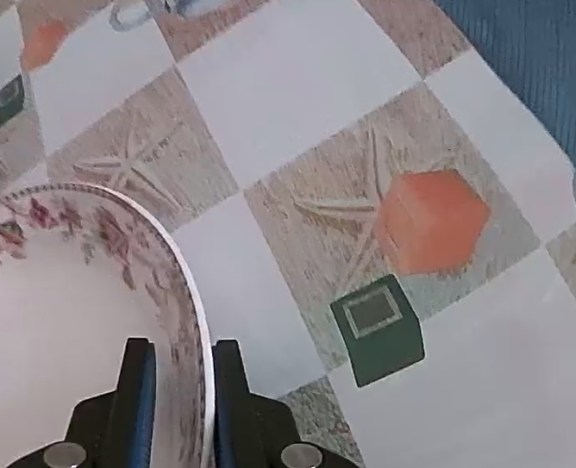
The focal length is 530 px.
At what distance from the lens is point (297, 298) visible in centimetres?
14.6

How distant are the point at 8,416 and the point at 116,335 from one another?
51 mm

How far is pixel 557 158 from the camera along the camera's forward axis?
0.133 m

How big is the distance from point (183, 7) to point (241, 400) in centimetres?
16.3

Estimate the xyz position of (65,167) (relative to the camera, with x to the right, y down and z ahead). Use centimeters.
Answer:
(-8.5, -2.6, 19.0)

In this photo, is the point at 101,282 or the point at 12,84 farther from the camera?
the point at 12,84

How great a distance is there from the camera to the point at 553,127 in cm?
13.5

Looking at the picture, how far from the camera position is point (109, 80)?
199 mm

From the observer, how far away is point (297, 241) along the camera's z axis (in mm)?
152

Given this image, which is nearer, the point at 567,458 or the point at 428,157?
the point at 567,458

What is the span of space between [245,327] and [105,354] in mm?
42

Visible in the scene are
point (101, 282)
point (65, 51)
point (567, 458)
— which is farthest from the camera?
point (65, 51)

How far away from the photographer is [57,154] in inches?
7.67

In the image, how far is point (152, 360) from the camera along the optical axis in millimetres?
111

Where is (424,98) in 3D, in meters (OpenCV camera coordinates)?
(0.042, -0.039, 0.152)

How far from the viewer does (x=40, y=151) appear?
0.655 feet

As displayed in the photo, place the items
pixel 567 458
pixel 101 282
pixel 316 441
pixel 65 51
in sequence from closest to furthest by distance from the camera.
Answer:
1. pixel 567 458
2. pixel 316 441
3. pixel 101 282
4. pixel 65 51

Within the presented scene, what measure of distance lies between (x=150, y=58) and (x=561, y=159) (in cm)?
15.2

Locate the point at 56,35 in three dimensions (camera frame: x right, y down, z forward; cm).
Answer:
(-10.8, -9.6, 22.3)

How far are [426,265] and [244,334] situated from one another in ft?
0.177

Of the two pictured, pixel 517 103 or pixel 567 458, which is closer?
pixel 567 458

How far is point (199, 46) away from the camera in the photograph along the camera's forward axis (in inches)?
7.36

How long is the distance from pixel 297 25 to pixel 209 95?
0.040 meters
